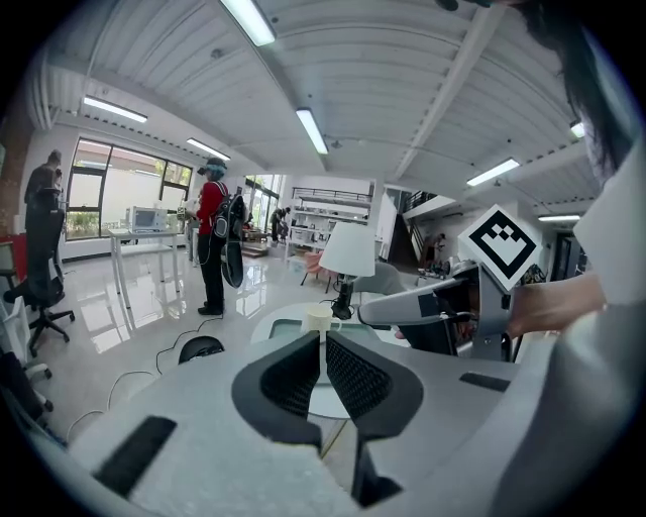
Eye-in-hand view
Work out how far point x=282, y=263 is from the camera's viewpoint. around 3891 millimetres
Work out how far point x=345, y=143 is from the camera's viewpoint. around 2626 millimetres
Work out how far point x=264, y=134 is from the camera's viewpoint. around 2526 millimetres
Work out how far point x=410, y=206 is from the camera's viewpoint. around 5921 millimetres
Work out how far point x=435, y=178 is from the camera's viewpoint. around 3047 millimetres
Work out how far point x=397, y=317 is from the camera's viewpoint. around 133 millimetres
